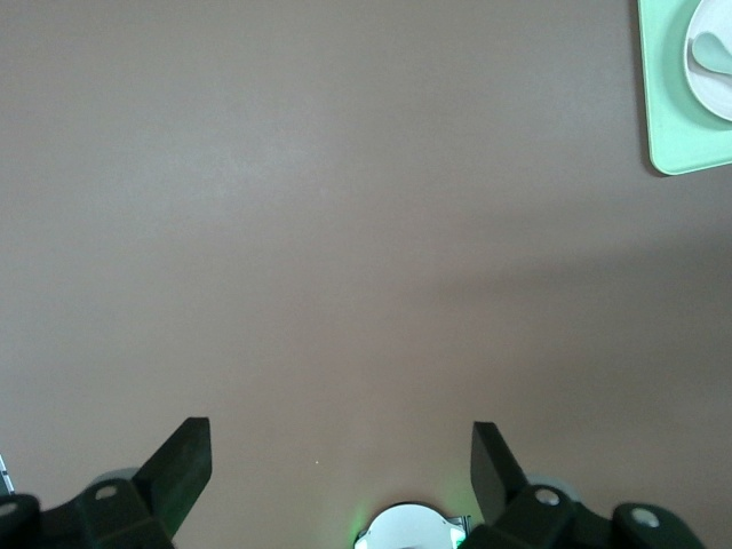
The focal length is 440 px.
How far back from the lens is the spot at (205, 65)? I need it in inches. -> 23.6 in
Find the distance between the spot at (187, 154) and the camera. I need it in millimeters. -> 626 mm
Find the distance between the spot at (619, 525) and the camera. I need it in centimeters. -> 9.8 cm
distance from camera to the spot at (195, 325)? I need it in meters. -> 0.678 m
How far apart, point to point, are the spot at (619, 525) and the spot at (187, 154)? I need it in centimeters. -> 65.7 cm
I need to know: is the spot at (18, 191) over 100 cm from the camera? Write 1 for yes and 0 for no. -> 0
